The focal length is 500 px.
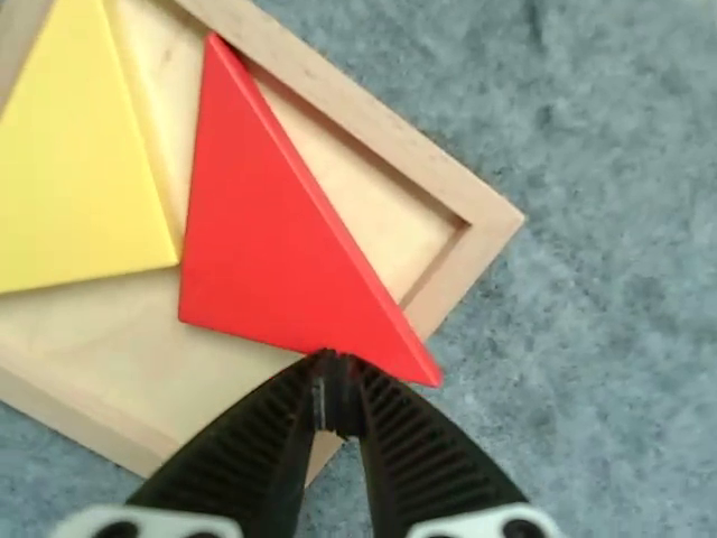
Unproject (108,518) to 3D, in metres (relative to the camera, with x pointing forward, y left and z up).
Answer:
(0.069, 0.036, -0.034)

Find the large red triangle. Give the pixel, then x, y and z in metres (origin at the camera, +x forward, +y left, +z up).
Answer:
(273, 252), at (0.117, 0.022, 0.004)

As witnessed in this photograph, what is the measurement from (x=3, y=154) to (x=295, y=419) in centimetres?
8.8

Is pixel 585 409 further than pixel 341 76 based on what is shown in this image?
Yes

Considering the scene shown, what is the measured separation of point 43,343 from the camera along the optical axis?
13.4 cm

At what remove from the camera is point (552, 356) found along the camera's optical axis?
14.0cm

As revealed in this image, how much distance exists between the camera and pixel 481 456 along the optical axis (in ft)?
0.294

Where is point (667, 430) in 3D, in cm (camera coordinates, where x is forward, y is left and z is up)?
(14.8, -8.6, -4.7)

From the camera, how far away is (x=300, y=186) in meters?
0.115

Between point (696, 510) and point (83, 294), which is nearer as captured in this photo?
point (83, 294)

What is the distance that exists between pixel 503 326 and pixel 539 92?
6.0 cm

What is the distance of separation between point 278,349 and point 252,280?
0.083 feet

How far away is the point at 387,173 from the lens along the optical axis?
0.122 metres

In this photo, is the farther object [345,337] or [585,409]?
[585,409]

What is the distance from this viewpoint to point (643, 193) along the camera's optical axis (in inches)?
5.00

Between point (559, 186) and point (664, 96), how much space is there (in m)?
0.031

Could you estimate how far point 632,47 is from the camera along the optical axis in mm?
117

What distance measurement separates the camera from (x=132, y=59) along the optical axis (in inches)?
4.44
